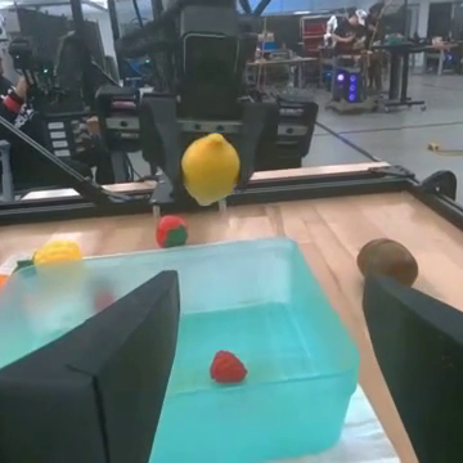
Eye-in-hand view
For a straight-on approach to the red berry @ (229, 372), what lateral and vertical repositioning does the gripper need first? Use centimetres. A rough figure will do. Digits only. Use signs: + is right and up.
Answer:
(-1, -15)
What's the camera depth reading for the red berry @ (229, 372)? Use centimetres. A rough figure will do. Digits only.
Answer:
31
